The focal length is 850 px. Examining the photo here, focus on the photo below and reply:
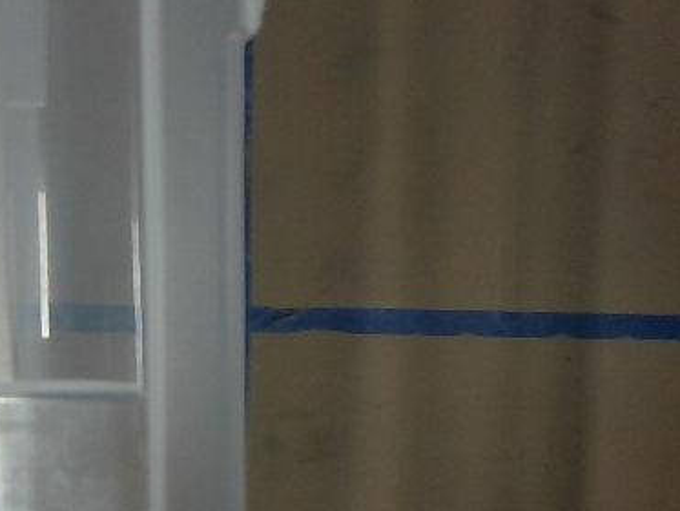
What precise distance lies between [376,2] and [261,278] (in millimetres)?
107

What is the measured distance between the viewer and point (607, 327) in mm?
319

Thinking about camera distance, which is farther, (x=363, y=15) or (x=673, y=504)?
(x=673, y=504)

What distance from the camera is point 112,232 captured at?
302 mm

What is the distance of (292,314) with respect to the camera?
0.314 meters

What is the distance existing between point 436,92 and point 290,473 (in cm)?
15.3

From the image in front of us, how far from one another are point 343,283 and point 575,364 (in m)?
0.093

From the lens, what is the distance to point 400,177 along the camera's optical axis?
30.8cm

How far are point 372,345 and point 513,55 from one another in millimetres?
117

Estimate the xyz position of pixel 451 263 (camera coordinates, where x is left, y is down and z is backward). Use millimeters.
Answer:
(-41, 3, -313)

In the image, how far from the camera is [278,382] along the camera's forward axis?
12.52 inches

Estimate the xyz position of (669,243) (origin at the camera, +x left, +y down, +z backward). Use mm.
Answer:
(-122, -4, -315)

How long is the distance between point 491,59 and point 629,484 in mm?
171

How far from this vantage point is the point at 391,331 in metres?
0.316

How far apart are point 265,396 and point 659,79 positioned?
0.185 metres

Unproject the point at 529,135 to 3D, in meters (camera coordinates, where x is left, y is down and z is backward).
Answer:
(-0.069, -0.043, -0.307)

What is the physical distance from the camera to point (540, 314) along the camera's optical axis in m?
0.317

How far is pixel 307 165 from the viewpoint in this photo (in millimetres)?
306

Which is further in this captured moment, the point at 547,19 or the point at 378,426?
the point at 378,426

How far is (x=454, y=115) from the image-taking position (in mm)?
305

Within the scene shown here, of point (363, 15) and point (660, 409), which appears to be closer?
point (363, 15)
